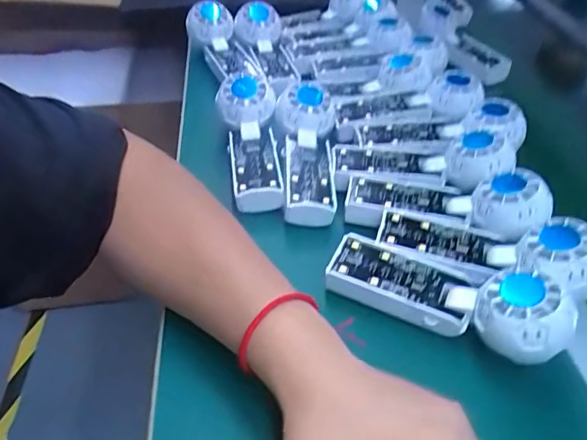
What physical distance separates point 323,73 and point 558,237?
35.2 centimetres

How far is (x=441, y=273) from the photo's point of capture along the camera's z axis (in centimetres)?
37.0

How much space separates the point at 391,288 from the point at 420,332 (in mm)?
43

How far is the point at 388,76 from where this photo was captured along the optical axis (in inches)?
21.82

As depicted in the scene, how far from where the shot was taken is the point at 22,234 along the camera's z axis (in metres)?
0.297

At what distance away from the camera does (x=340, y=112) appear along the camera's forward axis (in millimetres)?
544

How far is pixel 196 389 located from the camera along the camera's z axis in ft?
1.100

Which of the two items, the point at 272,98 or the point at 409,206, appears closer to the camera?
the point at 409,206

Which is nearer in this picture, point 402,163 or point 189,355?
point 189,355

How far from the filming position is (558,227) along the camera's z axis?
1.216 ft

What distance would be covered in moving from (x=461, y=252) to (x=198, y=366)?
8.66 inches

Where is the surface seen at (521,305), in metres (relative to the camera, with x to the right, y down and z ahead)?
(0.148, 0.056, 0.315)

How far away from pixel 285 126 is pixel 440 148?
6.14 inches

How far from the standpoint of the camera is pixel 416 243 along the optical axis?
391 millimetres

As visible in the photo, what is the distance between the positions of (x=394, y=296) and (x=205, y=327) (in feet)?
0.454

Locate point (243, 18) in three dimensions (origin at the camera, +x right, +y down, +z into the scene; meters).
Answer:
(-0.072, -0.290, 0.693)

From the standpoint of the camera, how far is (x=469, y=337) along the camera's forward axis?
352 millimetres

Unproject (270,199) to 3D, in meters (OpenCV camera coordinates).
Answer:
(-0.021, -0.019, 0.440)

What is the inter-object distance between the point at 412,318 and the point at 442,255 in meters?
0.060

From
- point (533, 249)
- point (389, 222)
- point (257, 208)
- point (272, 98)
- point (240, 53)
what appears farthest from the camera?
point (240, 53)

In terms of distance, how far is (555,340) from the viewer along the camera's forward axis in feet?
1.031

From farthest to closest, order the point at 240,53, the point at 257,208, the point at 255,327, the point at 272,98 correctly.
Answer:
the point at 240,53 > the point at 272,98 > the point at 257,208 > the point at 255,327

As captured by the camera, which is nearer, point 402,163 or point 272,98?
point 402,163
